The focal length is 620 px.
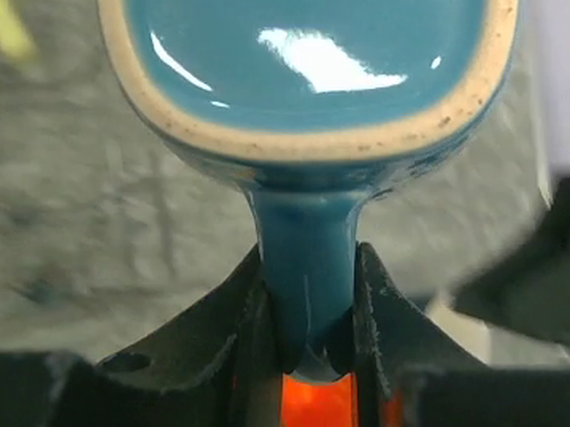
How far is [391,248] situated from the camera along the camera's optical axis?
660 millimetres

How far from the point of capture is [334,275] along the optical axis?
0.354 ft

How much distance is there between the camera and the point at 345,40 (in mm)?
85

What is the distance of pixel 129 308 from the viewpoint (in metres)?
0.506

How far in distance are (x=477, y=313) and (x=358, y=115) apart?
228 millimetres

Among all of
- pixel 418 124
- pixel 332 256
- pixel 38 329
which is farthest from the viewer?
pixel 38 329

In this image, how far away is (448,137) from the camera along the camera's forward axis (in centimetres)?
8.6

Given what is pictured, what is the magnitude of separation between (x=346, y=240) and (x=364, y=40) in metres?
0.036

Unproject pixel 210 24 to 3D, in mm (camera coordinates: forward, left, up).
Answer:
(86, 10, 26)

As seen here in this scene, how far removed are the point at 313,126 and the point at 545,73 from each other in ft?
2.977

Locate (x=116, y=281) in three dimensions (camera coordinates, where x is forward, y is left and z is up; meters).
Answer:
(0.502, 0.129, -0.052)

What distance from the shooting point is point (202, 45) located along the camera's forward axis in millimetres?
86

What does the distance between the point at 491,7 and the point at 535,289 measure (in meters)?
0.212

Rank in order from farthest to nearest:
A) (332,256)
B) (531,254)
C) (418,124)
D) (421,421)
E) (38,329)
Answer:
(38,329)
(531,254)
(332,256)
(418,124)
(421,421)

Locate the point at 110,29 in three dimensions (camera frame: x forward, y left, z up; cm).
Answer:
(8.8, 2.4, 2.6)

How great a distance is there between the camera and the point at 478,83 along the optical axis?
8.4 cm

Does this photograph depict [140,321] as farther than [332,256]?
Yes

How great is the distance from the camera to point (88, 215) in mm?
496

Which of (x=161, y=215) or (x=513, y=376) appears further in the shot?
(x=161, y=215)

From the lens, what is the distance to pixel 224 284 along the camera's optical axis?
0.111 meters

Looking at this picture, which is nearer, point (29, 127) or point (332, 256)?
point (332, 256)

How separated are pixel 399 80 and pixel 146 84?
0.035m

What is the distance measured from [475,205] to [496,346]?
0.564 feet
